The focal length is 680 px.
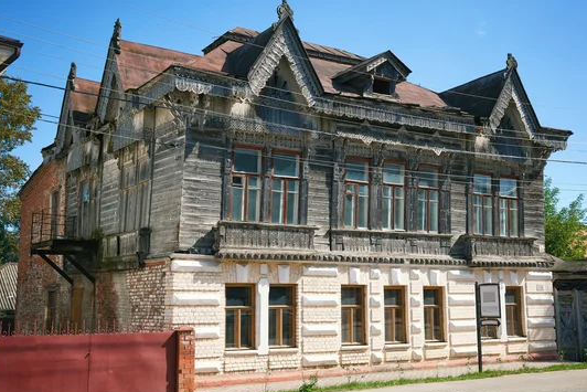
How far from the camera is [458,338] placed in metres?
22.3

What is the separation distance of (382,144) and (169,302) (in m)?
8.49

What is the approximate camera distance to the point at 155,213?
63.3 ft

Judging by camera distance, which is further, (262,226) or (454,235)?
(454,235)

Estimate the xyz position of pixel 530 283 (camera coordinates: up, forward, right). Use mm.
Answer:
(-3128, 24203, 8496)

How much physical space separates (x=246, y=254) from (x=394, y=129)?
6.87 m

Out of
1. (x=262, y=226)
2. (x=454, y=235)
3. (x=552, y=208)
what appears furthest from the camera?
(x=552, y=208)

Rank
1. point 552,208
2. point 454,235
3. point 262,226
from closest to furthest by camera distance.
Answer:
point 262,226 < point 454,235 < point 552,208

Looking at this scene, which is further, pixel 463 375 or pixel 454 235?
pixel 454 235

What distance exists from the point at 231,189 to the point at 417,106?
7.08 m

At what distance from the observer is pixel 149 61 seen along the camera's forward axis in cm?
2180

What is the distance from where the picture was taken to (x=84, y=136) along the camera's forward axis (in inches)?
999

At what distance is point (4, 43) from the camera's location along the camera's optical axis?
15.5m

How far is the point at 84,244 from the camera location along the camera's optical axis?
22655 millimetres

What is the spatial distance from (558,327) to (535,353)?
1.45 meters

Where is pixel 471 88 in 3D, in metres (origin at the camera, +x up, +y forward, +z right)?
(4.05, 25.61, 6.74)

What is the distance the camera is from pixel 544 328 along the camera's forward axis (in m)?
24.1

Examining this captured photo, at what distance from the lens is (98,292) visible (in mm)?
22507

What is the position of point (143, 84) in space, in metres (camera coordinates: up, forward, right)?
(3.22, 19.72, -4.33)

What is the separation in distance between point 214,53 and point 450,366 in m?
12.5

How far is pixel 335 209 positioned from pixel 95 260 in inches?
332

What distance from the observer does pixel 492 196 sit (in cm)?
2421
